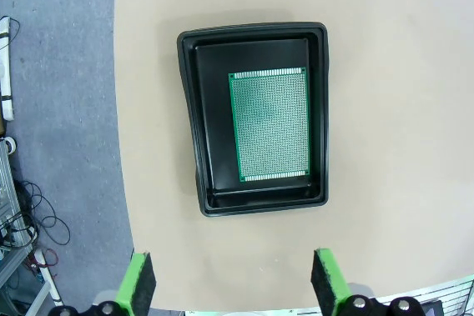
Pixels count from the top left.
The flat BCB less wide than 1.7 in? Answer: no
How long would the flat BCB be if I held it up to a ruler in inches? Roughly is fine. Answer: The physical length of the flat BCB comes to roughly 5 in.
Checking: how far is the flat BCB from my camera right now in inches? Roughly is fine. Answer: The flat BCB sits 12 in from the camera.
